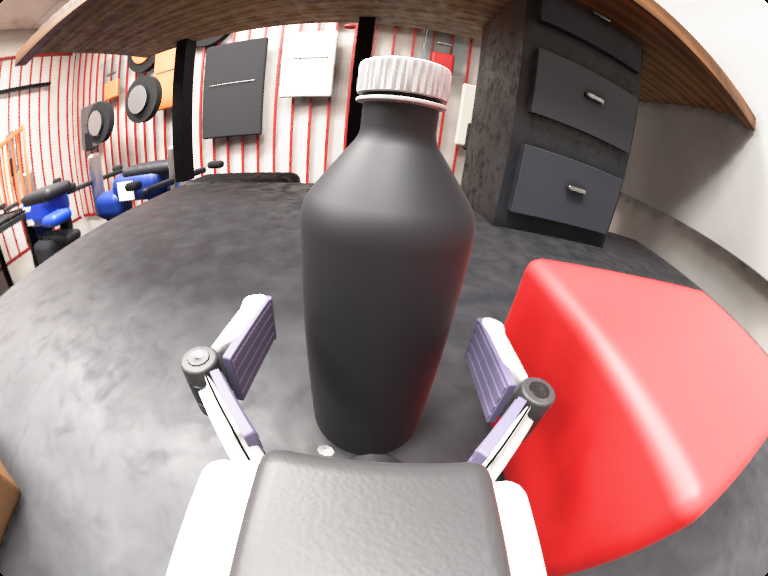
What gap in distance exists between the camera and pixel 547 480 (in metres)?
0.111

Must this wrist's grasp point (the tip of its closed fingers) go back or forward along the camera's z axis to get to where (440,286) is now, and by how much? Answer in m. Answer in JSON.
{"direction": "back", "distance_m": 0.026}

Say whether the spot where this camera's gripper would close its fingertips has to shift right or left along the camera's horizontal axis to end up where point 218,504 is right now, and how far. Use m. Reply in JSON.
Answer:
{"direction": "left", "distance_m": 0.025}

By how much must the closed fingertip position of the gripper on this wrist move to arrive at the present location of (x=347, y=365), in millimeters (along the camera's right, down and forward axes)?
(-11, 16, -9)

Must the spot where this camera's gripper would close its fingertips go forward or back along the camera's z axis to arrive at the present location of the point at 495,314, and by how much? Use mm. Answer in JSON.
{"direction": "forward", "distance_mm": 206}

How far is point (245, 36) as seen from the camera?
1655mm

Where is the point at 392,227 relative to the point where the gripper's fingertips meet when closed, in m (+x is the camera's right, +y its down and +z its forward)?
(0.008, -0.039, -0.042)

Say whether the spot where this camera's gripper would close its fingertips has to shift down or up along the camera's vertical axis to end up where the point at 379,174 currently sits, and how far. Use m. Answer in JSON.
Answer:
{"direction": "up", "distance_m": 0.058}

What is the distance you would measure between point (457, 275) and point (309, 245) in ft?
0.197

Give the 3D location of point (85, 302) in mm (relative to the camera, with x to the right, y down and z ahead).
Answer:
(-425, 21, 251)

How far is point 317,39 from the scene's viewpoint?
1642mm

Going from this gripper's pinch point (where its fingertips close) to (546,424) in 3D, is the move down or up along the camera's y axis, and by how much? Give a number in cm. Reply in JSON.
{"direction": "down", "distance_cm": 5.5}

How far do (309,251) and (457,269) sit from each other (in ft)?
0.193

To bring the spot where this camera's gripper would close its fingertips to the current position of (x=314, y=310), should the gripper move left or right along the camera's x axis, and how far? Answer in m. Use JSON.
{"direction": "left", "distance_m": 0.025}

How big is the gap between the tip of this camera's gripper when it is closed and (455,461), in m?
0.125

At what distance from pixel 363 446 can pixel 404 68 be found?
0.197 metres

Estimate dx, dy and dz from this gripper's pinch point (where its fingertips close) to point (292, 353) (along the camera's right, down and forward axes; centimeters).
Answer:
(-7.9, 4.2, 11.7)

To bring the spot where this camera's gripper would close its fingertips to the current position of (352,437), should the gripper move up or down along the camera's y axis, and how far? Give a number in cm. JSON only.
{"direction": "down", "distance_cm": 7.2}

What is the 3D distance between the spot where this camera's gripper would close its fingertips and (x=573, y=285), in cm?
11.6

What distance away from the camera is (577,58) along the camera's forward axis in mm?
432
